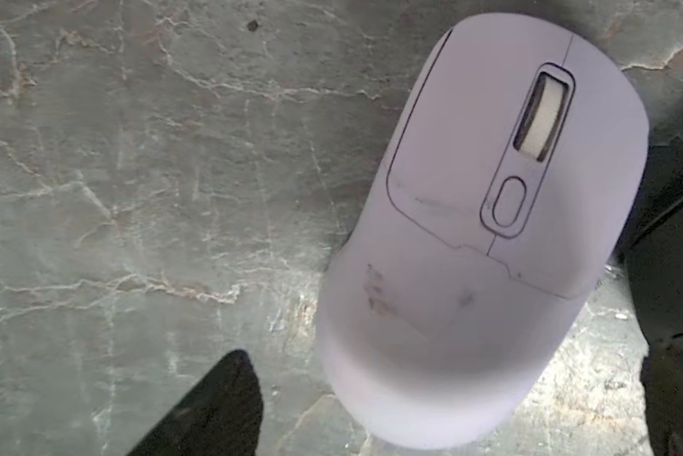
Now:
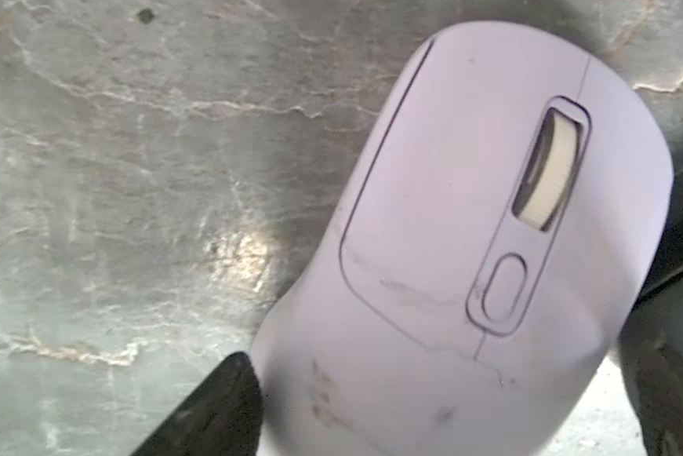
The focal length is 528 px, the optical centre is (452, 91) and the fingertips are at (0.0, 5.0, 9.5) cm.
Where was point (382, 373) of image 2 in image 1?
[418, 266]
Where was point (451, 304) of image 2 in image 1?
[468, 213]
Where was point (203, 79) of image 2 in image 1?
[292, 72]
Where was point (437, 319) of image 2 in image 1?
[458, 225]
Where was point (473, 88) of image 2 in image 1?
[482, 58]
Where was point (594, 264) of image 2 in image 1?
[590, 186]
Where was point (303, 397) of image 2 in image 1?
[361, 295]
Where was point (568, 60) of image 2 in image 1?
[556, 37]
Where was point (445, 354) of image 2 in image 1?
[465, 251]
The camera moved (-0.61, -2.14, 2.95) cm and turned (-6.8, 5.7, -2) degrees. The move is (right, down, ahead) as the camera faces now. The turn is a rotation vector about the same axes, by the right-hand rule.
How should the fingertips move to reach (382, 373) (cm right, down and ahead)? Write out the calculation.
Same point in image 1: (418, 266)
Lens distortion: small
Corrected for the turn = (418, 266) rotated by (6.8, -5.7, 2) degrees = (362, 198)
Parallax in y = 198 - 373 = -175 px
Pixels from centre = 198 - 91 = 107 px
Depth = (focal length * move down - pixels from centre * move ahead) / parallax = (528 * (-2.14) - 107 * 2.95) / (-175) = (-1129.92 - 315.65) / (-175) = -1445.57 / (-175) = 8.3 cm
Right of the camera ≈ -1.1 cm
Down from the camera ≈ 4.1 cm
From the fingertips = (right, down, depth) - fingertips = (-1.1, 4.1, 8.3) - (0.0, 5.0, 9.5) = (-1.1, -0.9, -1.2) cm
Between the fingers? maybe
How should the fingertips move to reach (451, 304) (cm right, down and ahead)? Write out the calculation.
Same point in image 1: (468, 213)
Lens distortion: small
Corrected for the turn = (468, 213) rotated by (6.8, -5.7, 2) degrees = (412, 148)
Parallax in y = 148 - 304 = -156 px
Pixels from centre = 148 - 91 = 57 px
Depth = (focal length * move down - pixels from centre * move ahead) / parallax = (528 * (-2.14) - 57 * 2.95) / (-156) = (-1129.92 - 168.15) / (-156) = -1298.07 / (-156) = 8.3 cm
Right of the camera ≈ 0.0 cm
Down from the camera ≈ 3.1 cm
From the fingertips = (right, down, depth) - fingertips = (0.0, 3.1, 8.3) - (0.0, 5.0, 9.5) = (0.0, -1.9, -1.2) cm
Between the fingers? no
